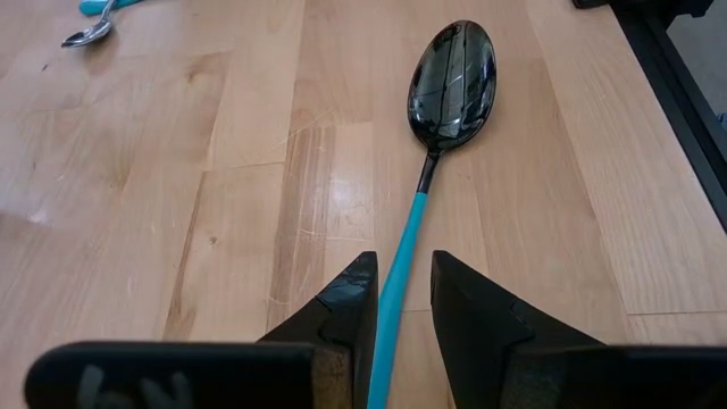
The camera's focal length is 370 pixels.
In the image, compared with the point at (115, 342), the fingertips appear higher.
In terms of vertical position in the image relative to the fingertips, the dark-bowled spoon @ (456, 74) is further up.
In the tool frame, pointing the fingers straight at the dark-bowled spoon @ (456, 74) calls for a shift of 3.1 cm right and 5.5 cm up.
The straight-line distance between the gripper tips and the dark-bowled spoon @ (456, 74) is 10.6 cm.
